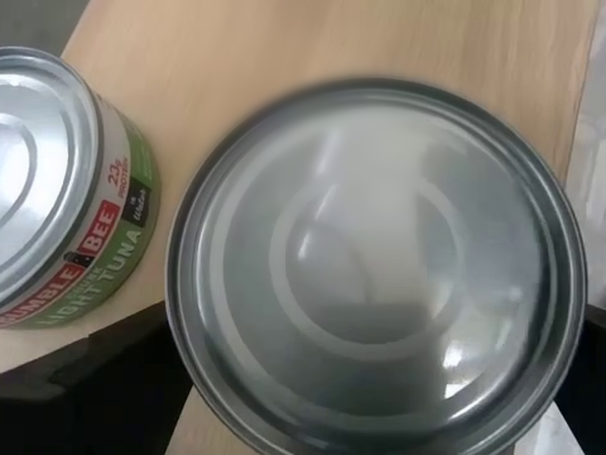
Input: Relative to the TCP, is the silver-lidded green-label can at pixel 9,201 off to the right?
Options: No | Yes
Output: No
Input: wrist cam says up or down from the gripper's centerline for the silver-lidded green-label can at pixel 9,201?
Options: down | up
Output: up
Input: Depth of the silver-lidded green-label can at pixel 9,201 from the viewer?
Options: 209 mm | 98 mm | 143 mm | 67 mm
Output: 98 mm
